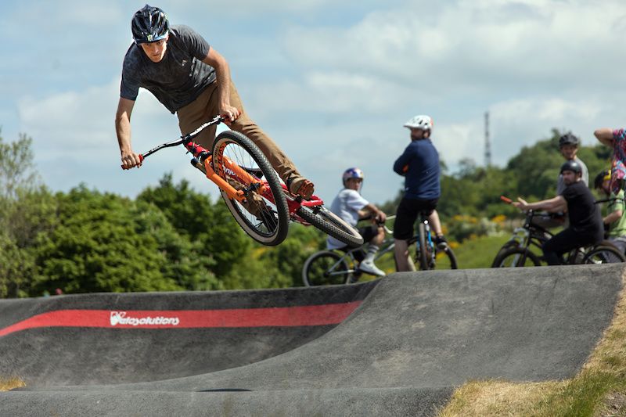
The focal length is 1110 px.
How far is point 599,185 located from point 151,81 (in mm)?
7700

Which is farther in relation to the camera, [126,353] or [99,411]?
[126,353]

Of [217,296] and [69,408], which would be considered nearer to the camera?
[69,408]

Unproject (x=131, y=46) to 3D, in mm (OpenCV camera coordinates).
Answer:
(-1666, -1489, 10180)

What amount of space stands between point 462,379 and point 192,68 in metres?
3.86

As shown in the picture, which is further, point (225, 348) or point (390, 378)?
point (225, 348)

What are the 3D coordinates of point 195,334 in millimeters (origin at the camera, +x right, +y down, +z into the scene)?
(-1614, 1726, 15172)

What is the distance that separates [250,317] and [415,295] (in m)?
3.17

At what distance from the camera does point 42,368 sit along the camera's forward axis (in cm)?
1471

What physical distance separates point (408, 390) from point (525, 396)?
78 centimetres

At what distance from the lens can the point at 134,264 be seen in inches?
2290

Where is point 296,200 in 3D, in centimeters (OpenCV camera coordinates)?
(-15, -7, 1012)

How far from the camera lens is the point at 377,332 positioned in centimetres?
1172

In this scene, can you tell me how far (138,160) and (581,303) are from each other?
4.39m

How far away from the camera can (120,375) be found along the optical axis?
14461 mm

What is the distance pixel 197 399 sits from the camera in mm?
7551

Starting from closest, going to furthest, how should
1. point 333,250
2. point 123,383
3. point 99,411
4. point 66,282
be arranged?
point 99,411 → point 123,383 → point 333,250 → point 66,282

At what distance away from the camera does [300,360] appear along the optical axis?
11422 mm

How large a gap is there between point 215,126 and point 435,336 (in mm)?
3089

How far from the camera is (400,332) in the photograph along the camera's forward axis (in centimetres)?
1145

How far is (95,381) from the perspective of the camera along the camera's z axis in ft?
47.0

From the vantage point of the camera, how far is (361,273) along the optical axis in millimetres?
17406

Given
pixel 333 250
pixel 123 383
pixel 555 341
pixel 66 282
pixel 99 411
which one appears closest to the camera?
pixel 99 411
